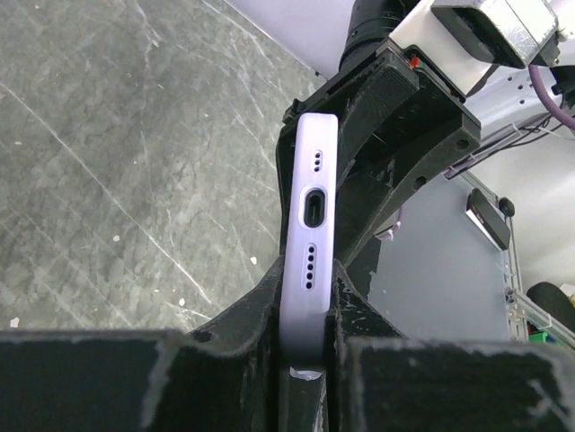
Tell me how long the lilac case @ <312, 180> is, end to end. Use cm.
7.7 cm

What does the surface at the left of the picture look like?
Grey marble with pale veins

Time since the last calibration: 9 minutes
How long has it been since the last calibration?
It has been 9 minutes since the last calibration.

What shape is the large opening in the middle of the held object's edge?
It is an elongated oval with rounded ends.

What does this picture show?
A black robotic gripper holds a pale lilac phone or phone case with its bottom edge facing the camera, above a grey marbled surface, with another robot arm nearby.

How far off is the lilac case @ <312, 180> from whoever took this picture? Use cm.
11.3 cm

